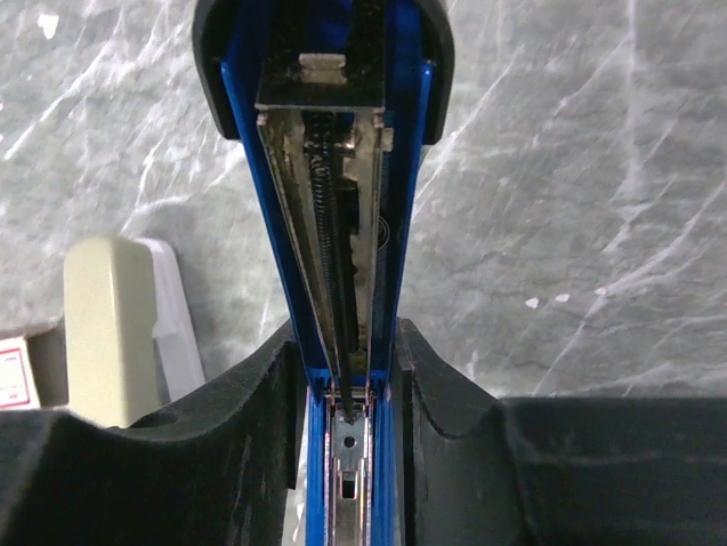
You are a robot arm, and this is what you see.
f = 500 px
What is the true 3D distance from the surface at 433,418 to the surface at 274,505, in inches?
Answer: 1.4 in
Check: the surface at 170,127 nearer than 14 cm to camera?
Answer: no
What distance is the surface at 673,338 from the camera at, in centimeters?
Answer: 17.1 cm
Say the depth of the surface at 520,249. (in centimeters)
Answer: 18.4 cm
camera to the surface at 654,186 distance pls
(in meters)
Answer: 0.171 m
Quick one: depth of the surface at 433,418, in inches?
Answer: 2.8 in
